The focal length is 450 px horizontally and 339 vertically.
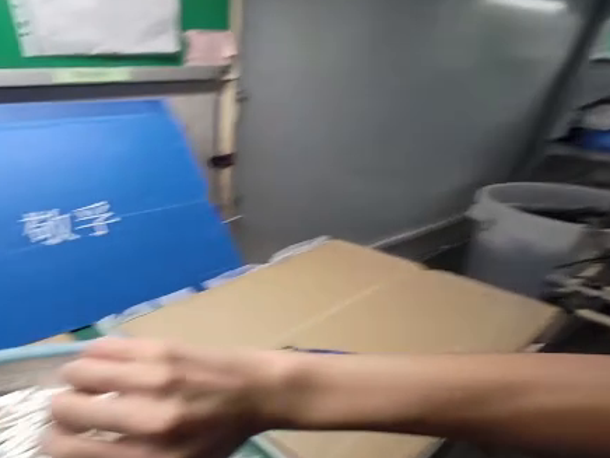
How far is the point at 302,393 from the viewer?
23.6 centimetres

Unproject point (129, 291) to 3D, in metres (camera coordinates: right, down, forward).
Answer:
(-0.246, 0.116, 0.589)

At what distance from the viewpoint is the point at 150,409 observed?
7.36 inches

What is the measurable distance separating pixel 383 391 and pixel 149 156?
0.581 m

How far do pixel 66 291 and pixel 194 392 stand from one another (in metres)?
0.421

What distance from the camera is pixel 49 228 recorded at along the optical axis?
1.767 feet

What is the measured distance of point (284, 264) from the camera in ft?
2.467

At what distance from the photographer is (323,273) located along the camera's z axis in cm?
73.6

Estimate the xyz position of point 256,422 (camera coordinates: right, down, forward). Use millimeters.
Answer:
(-25, 135, 225)

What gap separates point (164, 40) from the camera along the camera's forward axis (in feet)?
2.208

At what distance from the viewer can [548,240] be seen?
180.1 cm

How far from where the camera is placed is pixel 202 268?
68.0 centimetres

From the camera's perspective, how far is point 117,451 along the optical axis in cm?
17.5

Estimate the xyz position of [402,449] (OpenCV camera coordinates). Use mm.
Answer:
(89, 274, 425)
